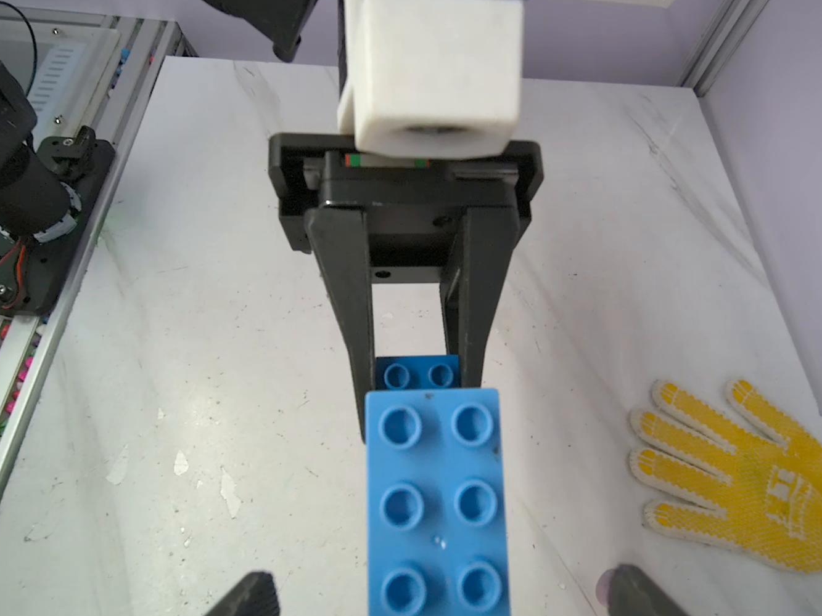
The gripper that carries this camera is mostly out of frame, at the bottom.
What tool-frame translation puts the tip on the light blue brick seen at (439, 544)?
=> left 0.0 inches, up 0.5 inches, forward 0.1 inches
How far does the TCP still need to travel forward to reach the level of the yellow glove seen at (763, 488)?
=> 8.4 inches
gripper has to go left to reach the yellow glove seen at (763, 488)? (yes/no)
=> no
